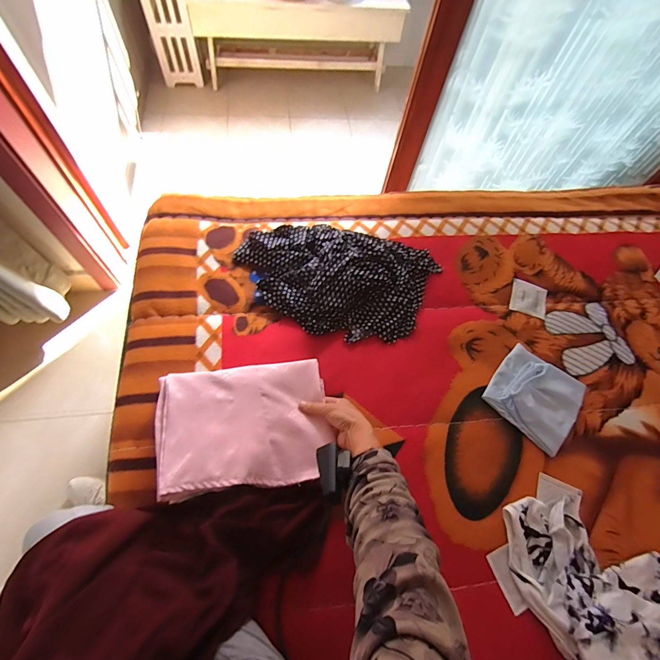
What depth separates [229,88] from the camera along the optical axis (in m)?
1.81

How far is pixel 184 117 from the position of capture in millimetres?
1669

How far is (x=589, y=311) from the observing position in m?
0.72

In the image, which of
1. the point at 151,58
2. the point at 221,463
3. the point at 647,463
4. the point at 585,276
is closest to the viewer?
the point at 221,463

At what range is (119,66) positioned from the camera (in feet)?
4.74

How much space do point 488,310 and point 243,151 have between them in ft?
4.94

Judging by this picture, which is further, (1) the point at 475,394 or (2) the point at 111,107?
(2) the point at 111,107

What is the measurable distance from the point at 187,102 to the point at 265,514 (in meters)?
1.96

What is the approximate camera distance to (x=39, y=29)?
0.99 m

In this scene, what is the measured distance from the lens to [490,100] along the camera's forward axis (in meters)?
0.89

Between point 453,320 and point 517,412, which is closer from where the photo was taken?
point 517,412

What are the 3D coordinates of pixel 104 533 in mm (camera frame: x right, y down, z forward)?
(-278, 252, 418)

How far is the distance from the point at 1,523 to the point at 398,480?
38.67 inches

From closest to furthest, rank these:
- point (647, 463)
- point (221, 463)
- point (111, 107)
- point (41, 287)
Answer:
point (221, 463) → point (647, 463) → point (41, 287) → point (111, 107)

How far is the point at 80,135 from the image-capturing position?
1.17 metres

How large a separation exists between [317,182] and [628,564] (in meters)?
1.76

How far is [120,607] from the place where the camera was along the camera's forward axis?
374 millimetres

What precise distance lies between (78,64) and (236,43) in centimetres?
85.5

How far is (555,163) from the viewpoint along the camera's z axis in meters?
1.07

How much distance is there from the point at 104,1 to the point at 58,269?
117.4 cm

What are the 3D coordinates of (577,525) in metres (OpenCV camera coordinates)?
(0.380, 0.302, 0.519)

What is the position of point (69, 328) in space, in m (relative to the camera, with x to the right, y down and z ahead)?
(-0.754, -0.004, 0.998)
